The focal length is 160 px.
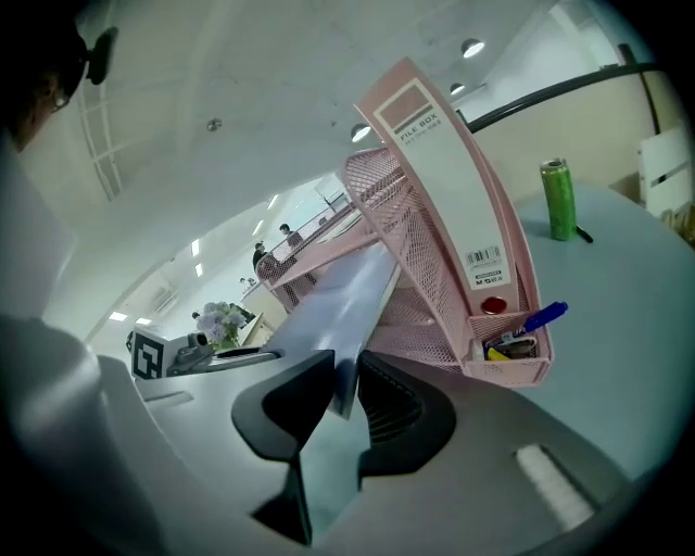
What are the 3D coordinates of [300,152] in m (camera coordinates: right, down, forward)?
(-1.110, -2.693, 3.168)

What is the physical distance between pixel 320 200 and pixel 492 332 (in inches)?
214.48

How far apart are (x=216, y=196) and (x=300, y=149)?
83.86 inches

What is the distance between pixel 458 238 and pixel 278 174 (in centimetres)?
376.9

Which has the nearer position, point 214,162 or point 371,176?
point 371,176

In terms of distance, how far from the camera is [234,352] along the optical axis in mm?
190

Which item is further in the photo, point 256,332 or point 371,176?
point 256,332

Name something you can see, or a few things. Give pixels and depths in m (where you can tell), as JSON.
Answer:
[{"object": "pink file box", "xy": [456, 194], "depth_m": 0.109}, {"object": "pen holder", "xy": [510, 348]}]

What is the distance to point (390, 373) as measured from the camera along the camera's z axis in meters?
0.074

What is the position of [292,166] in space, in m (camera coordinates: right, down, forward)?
(-1.245, -2.303, 3.155)

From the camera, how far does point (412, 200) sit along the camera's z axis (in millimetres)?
127

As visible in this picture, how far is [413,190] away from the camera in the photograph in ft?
0.427

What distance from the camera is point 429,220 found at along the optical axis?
140 millimetres

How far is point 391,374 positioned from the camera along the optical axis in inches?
2.87

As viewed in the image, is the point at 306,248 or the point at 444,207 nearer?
the point at 444,207

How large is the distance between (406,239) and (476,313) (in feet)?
0.488

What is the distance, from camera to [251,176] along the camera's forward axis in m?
2.502

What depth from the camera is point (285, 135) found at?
272.7 centimetres
